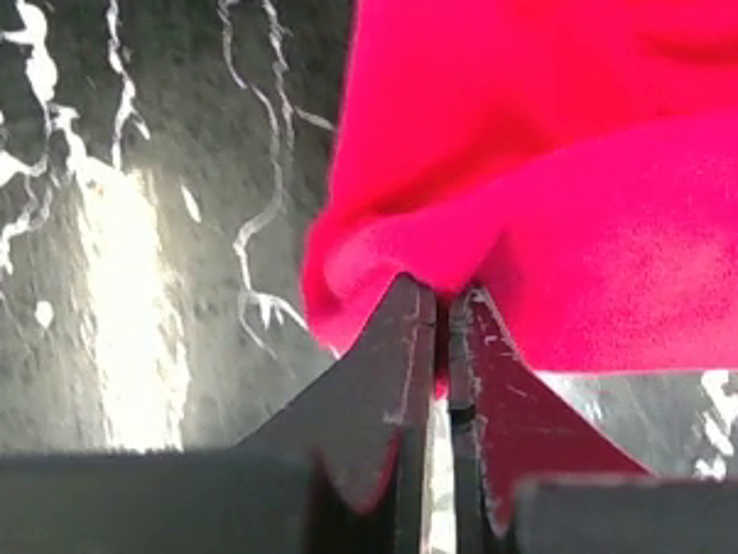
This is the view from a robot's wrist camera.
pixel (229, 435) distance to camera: 32.9 cm
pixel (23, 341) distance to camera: 32.3 cm
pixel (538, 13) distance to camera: 28.0 cm
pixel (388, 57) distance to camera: 28.0 cm
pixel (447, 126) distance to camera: 28.0 cm
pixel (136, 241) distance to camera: 31.6 cm
